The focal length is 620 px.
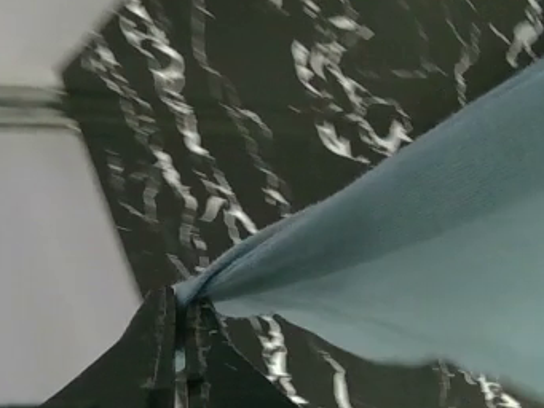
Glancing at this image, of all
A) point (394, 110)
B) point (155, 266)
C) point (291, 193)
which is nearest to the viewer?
point (394, 110)

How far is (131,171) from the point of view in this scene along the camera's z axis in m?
0.495

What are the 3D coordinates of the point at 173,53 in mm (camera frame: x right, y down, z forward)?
(-74, -112, 461)

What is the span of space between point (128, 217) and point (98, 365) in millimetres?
419

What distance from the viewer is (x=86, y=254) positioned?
526 millimetres

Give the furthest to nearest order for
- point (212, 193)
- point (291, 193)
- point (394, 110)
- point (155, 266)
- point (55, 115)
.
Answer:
point (55, 115)
point (155, 266)
point (212, 193)
point (291, 193)
point (394, 110)

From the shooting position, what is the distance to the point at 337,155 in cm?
38.9

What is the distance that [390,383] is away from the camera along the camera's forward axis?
0.379 meters

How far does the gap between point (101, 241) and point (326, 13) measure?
0.273 metres

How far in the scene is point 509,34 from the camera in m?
0.330

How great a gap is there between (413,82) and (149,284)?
25.8 cm

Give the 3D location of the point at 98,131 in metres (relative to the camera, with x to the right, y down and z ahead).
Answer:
(-0.147, -0.061, 0.515)

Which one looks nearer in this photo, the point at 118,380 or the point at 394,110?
the point at 118,380

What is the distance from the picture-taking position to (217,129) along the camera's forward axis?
442mm

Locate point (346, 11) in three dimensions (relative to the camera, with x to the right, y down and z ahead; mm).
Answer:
(43, -114, 380)

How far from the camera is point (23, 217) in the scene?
1.627 feet

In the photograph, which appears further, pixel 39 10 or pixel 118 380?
pixel 39 10

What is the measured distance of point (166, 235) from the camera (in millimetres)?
477

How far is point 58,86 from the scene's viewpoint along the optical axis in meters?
0.546

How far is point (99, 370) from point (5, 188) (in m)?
0.453

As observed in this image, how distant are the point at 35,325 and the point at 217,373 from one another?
1.360 ft

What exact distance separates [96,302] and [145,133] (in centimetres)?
15.0

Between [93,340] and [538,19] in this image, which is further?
[93,340]
